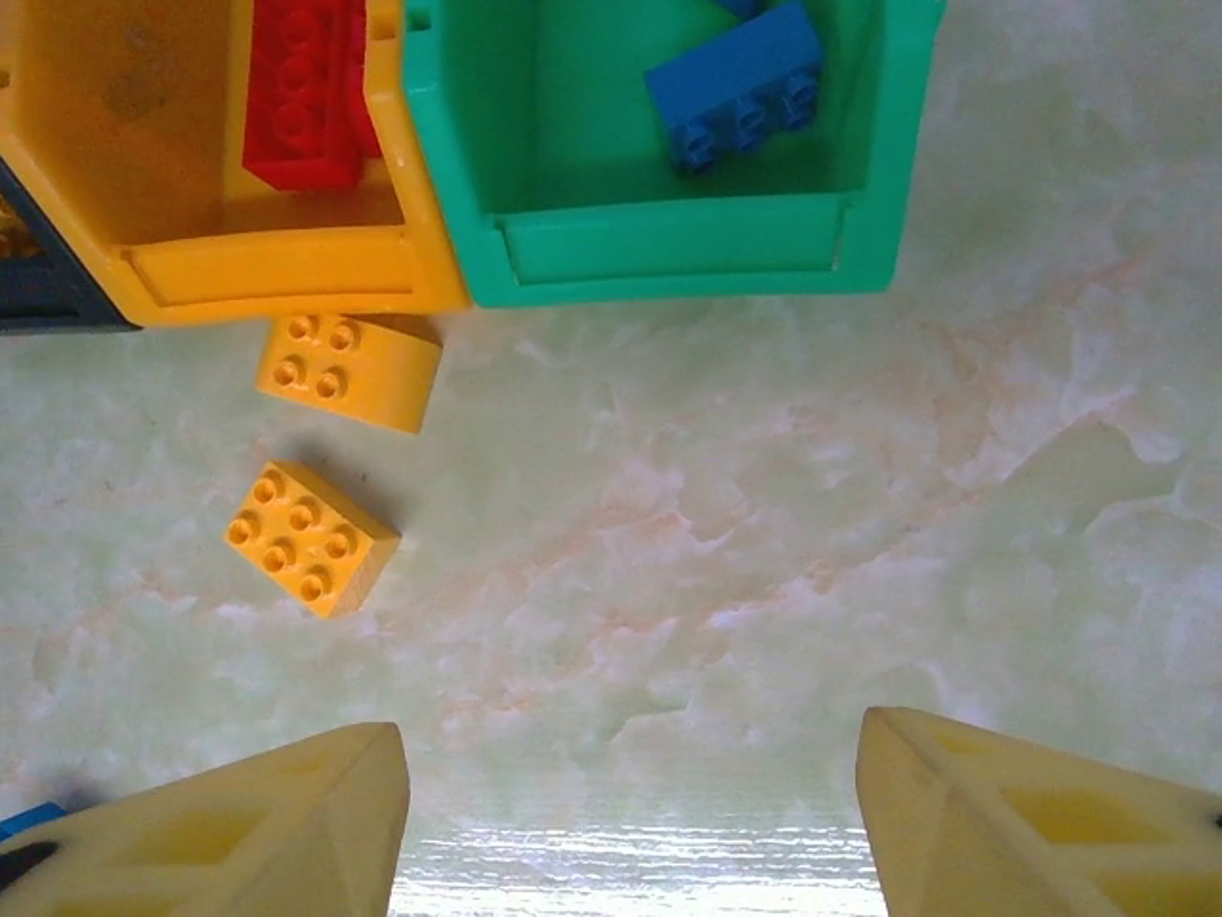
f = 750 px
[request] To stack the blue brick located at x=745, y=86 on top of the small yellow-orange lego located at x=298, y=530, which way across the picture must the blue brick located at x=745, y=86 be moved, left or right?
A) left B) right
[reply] A
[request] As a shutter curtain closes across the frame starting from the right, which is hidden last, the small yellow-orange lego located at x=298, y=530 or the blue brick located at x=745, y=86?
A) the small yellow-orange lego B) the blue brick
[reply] A
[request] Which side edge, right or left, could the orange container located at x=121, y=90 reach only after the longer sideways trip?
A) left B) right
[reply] B
